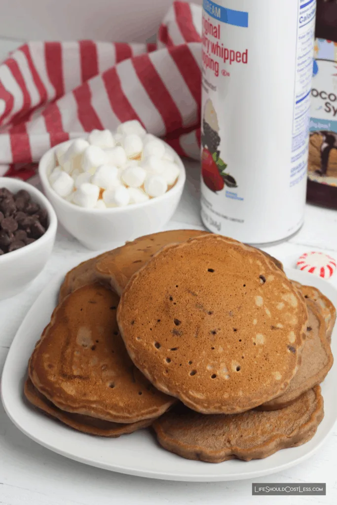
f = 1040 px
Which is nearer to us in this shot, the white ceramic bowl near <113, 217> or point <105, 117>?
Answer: the white ceramic bowl near <113, 217>
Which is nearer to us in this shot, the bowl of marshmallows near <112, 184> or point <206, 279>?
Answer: point <206, 279>
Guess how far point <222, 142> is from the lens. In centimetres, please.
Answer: roughly 63.0 cm
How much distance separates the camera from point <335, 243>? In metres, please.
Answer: roughly 0.682 m
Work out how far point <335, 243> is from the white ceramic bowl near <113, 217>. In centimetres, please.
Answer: roughly 14.9 cm
